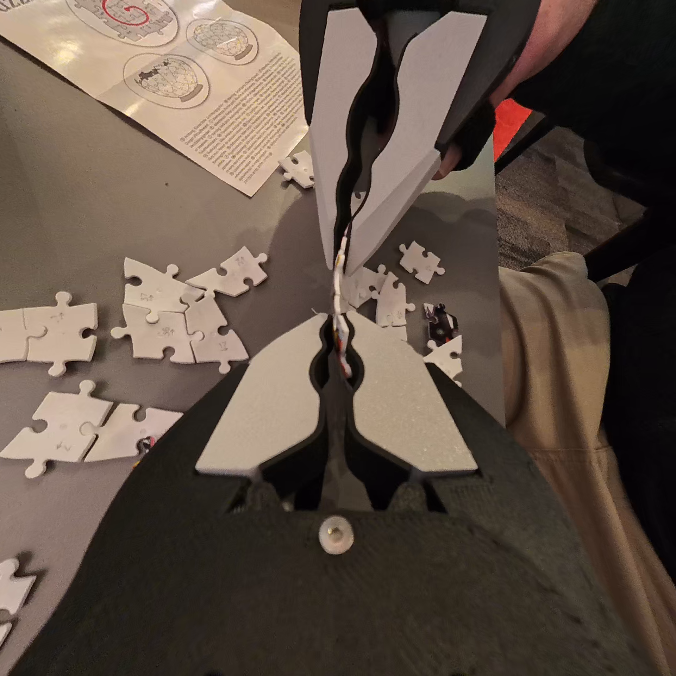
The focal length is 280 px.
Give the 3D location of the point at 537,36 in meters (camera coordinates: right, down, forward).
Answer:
(0.089, -0.134, 0.126)

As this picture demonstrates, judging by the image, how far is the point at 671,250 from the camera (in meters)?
0.26

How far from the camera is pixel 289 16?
250 millimetres

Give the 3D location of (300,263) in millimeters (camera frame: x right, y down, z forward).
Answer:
(-25, -48, 184)

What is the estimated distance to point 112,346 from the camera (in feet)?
0.45

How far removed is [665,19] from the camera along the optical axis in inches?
6.09

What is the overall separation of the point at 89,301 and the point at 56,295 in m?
0.01

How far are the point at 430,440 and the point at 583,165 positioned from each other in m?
2.75

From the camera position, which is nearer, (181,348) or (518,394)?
(181,348)

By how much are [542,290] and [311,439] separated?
11.98 inches

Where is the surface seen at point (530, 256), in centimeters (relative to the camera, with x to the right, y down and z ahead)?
(97.9, -41.4, 144.6)

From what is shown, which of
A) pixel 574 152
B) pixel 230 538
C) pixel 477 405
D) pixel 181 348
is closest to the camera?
pixel 230 538

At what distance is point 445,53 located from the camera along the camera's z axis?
0.340ft

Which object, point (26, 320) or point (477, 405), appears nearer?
point (477, 405)

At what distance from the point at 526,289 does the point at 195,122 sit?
318mm

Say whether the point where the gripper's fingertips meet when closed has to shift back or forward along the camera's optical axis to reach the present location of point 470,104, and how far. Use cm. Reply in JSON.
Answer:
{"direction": "back", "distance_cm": 3.9}

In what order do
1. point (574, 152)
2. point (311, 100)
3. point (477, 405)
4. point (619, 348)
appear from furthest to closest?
1. point (574, 152)
2. point (619, 348)
3. point (311, 100)
4. point (477, 405)

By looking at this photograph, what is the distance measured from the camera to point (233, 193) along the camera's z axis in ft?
0.60

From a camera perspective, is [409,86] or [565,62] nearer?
[409,86]

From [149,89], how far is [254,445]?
240mm

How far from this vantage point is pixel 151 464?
64 mm

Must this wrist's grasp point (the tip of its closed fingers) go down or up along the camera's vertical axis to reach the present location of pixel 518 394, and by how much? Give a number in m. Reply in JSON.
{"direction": "down", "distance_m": 0.058}

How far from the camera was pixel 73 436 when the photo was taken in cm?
12.1

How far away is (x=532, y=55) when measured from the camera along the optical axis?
0.428ft

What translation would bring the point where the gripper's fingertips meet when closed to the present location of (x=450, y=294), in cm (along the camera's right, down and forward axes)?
(8.6, -2.4, 7.6)

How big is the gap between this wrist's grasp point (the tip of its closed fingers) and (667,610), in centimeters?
28.9

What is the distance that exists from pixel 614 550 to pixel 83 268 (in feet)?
1.15
